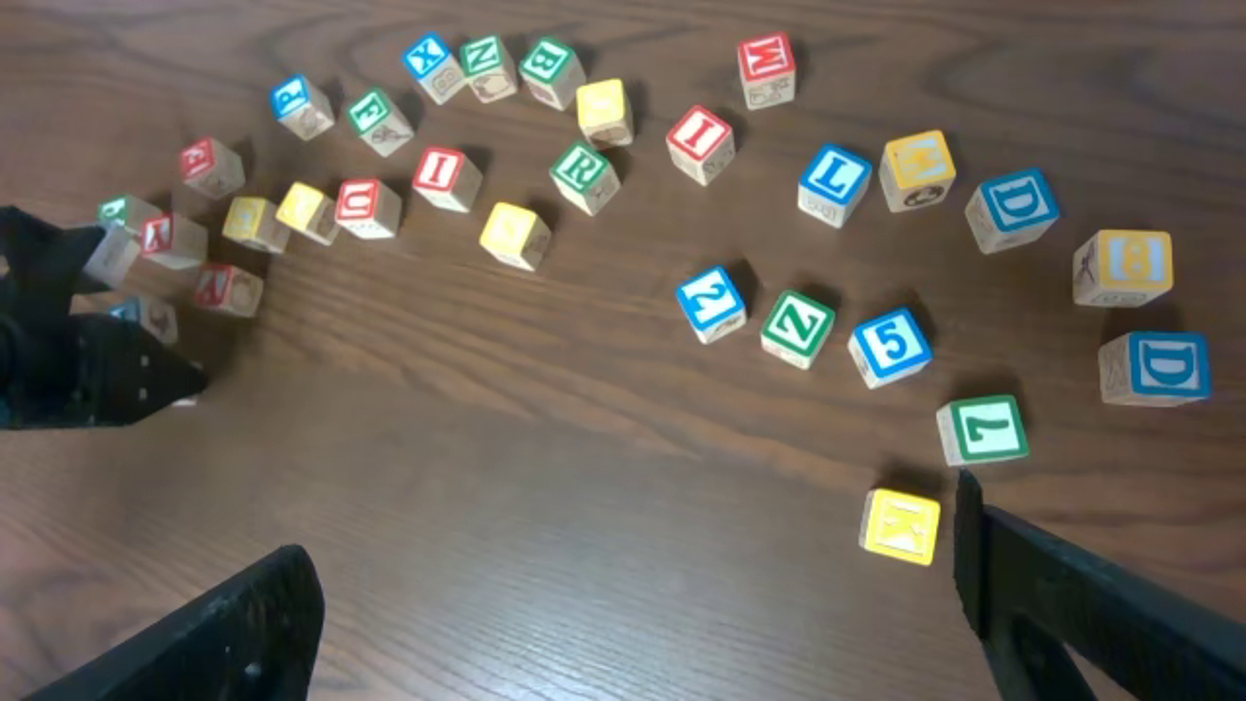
Operator: Measure the width of the blue-faced cube @ 707,295 from the image.
[A] 1.7 centimetres
[B] 3.1 centimetres
Robot: [B] 3.1 centimetres
Operator: Say how far the blue-faced cube @ 707,295 is from the yellow cube @ 902,515.
[A] 15.0 centimetres
[B] 1.5 centimetres
[C] 7.0 centimetres
[D] 3.3 centimetres
Robot: [A] 15.0 centimetres
Operator: How far off is the blue-faced cube @ 707,295 from whoever took this picture?
[A] 35.5 centimetres
[B] 20.0 centimetres
[C] 63.0 centimetres
[D] 11.3 centimetres
Robot: [A] 35.5 centimetres
